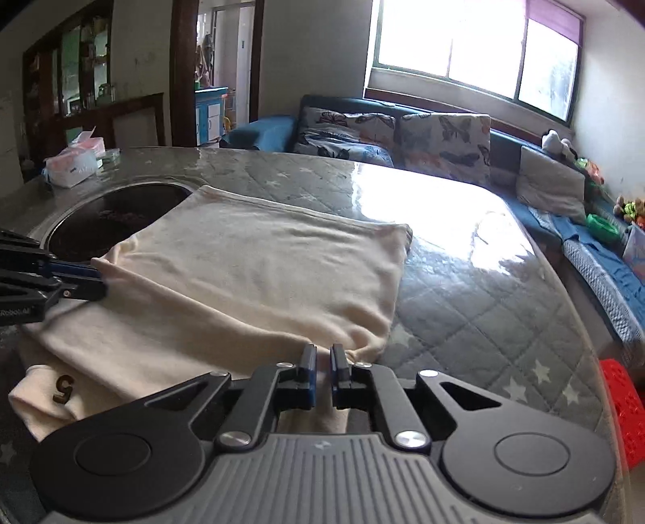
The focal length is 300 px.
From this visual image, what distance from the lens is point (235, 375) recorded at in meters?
0.151

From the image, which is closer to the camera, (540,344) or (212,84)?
(540,344)

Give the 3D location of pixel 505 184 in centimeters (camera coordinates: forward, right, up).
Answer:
(170.3, 124.9, 65.5)

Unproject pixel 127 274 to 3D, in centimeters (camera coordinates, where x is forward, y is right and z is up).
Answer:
(20.6, -16.0, 0.4)

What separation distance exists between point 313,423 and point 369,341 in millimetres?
78

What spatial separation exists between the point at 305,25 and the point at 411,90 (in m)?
1.082

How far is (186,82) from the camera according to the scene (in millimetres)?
1963

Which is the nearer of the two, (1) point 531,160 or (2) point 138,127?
(1) point 531,160

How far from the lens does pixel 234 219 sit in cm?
32.6

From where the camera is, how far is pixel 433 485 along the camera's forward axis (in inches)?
1.69

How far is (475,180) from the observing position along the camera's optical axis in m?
1.652

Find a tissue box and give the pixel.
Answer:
[75,160]

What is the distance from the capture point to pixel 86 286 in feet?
0.580

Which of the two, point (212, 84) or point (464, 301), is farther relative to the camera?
point (212, 84)

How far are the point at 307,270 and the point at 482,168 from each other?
1.855m

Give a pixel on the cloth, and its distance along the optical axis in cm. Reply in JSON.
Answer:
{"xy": [257, 257], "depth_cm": 27.0}

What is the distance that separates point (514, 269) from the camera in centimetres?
30.6

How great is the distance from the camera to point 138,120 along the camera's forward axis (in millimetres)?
1983

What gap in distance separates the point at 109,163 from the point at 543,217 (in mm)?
2002
